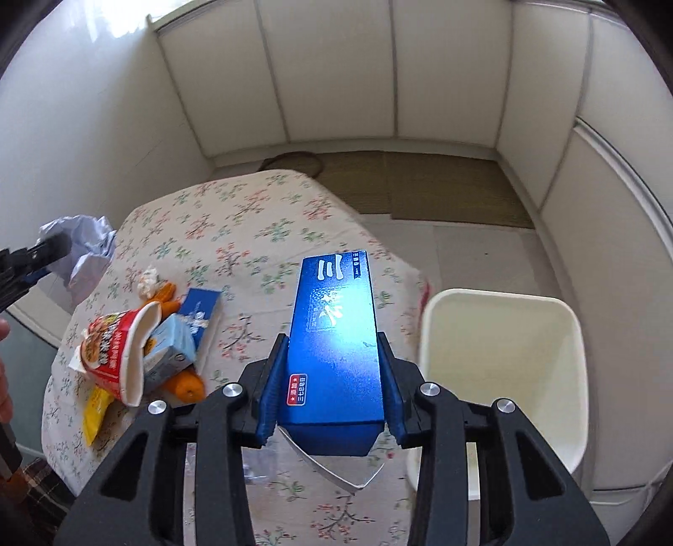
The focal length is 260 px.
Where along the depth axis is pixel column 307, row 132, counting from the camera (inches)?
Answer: approx. 33.5 in
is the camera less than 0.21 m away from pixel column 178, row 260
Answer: no
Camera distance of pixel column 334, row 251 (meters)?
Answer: approx. 0.324 m
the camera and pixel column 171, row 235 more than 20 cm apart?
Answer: yes
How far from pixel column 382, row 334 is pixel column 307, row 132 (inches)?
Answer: approx. 37.0 in
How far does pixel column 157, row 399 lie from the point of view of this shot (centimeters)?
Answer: approx. 23.1 cm
